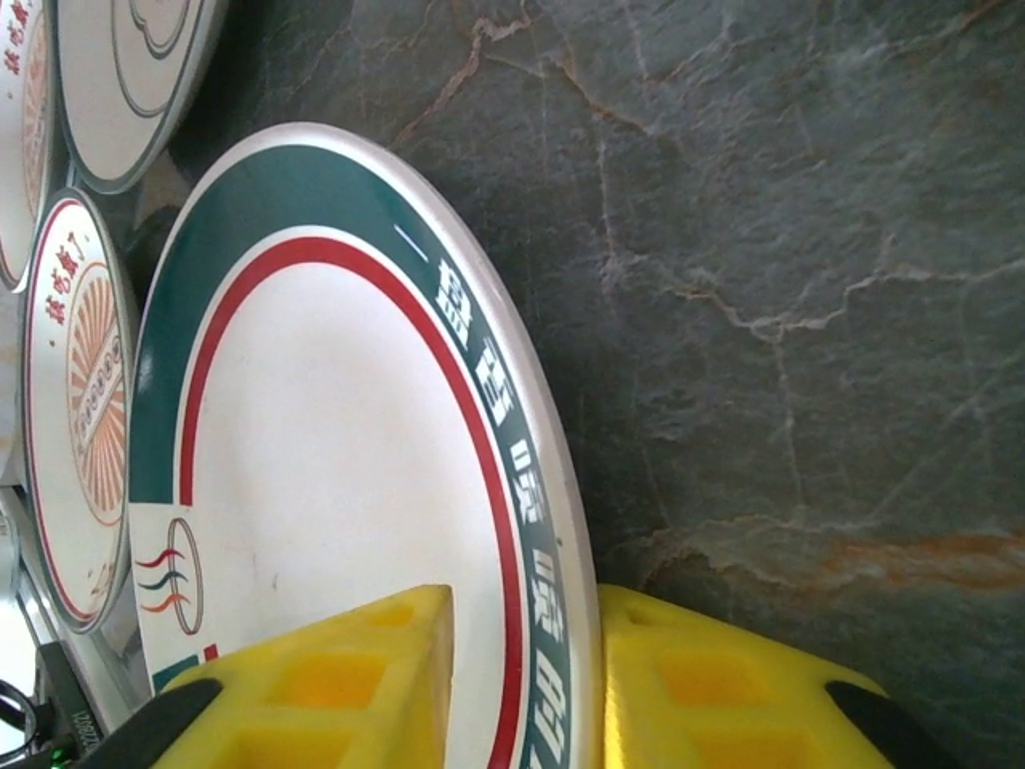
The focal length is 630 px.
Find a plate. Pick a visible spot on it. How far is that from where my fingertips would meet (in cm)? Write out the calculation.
Where the fingertips would meet: at (521, 614), depth ≈ 9.3 cm
Plate: at (80, 308), depth ≈ 28.6 cm
Ahead = object depth − fingertip depth = 28.6 − 9.3 = 19.3 cm
Right of the fingertips ≈ -20.2 cm
Down from the fingertips ≈ -6.8 cm
Total distance = √(ahead² + right² + down²) = √(19.3² + (-20.2)² + (-6.8)²) = 28.8 cm
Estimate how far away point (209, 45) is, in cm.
16.5
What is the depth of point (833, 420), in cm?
7.3
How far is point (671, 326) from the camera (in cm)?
8.7
